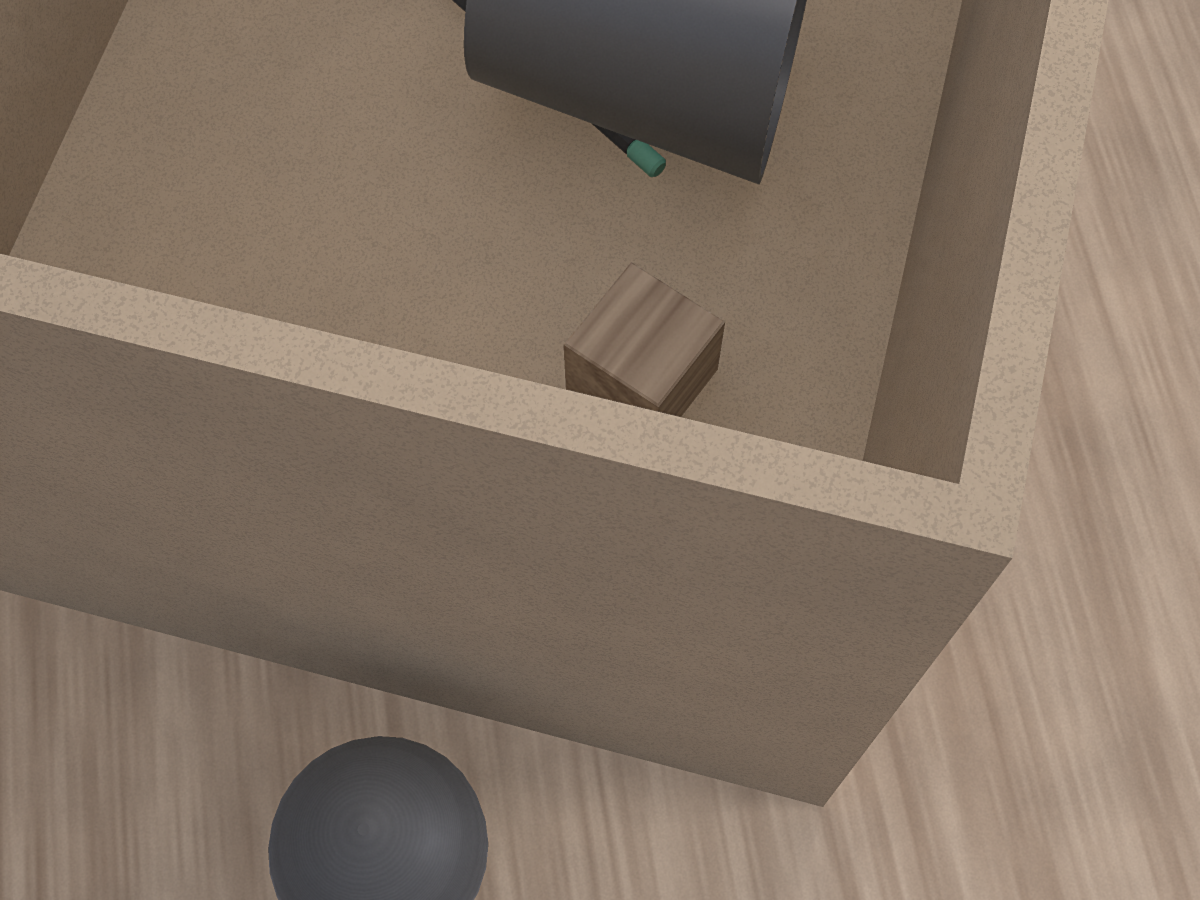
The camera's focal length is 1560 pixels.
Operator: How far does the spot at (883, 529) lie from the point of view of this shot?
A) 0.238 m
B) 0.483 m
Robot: A
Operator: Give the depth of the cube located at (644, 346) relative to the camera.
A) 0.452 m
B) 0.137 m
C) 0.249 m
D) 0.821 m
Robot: A
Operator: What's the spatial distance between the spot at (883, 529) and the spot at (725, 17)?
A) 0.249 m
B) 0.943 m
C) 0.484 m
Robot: A
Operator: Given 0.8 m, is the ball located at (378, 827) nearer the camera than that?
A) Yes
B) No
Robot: A
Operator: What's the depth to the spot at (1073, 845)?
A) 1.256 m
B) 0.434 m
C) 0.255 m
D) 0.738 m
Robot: B
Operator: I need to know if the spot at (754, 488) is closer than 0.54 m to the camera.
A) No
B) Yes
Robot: B
